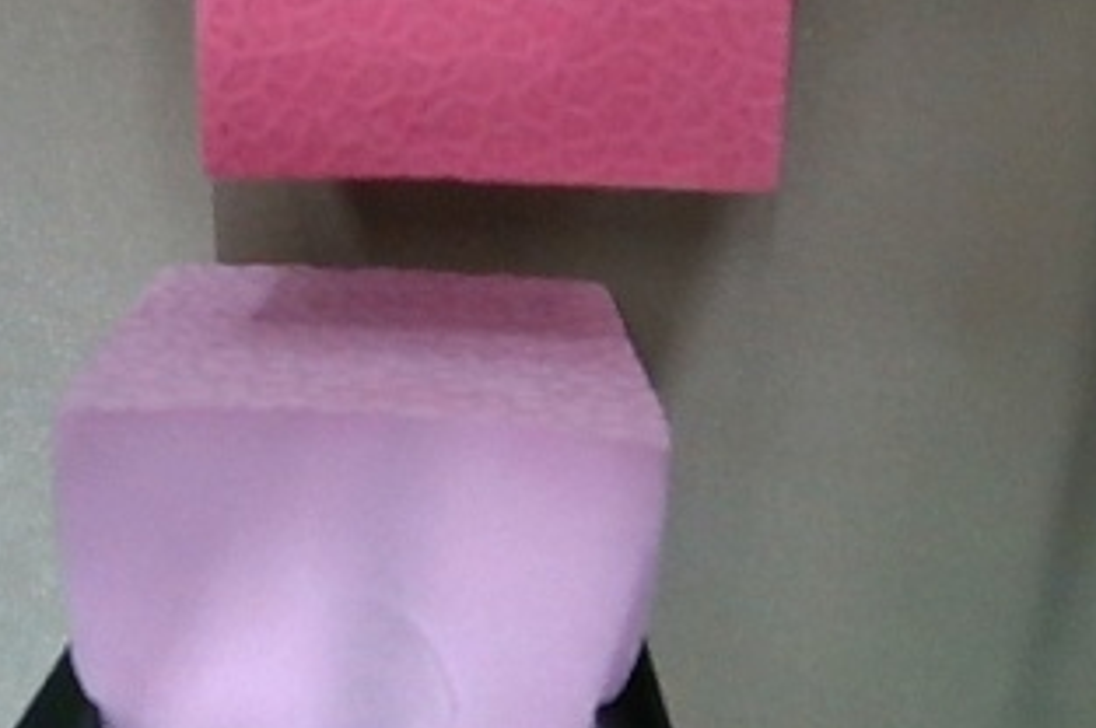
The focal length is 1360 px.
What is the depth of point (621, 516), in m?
0.129
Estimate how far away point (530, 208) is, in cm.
19.9
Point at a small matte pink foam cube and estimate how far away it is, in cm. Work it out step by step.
Location: (369, 495)
Endpoints: (75, 626), (639, 644)
Apparent size = √((639 − 75)² + (644 − 626)²) = 564 px
Real size ≈ 5.5 cm
Depth = focal length × real size / apparent size = 1360 × 5.5 / 564 = 13.3 cm
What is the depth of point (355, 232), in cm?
20.0
